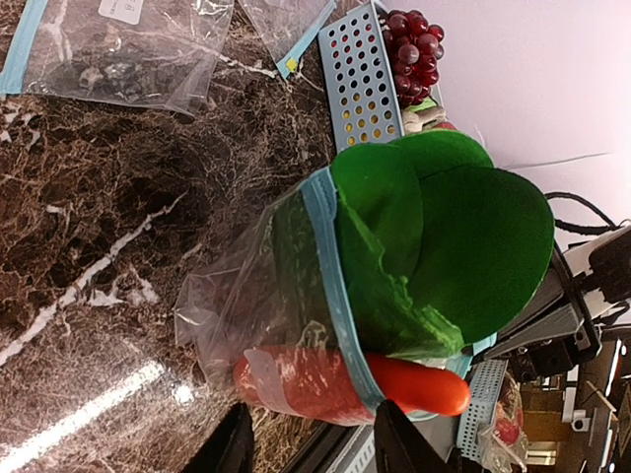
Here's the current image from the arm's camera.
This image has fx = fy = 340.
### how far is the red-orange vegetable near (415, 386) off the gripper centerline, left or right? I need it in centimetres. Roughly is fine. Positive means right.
3

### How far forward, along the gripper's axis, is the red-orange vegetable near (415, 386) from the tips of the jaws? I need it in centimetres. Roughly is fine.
1

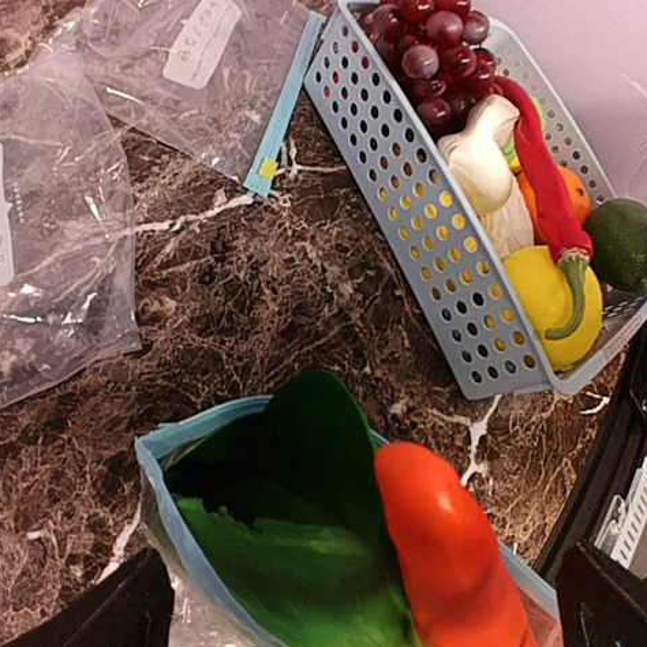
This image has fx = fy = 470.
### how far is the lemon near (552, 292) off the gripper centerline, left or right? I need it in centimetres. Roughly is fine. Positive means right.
10

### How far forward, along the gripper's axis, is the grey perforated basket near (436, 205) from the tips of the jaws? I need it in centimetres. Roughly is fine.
21

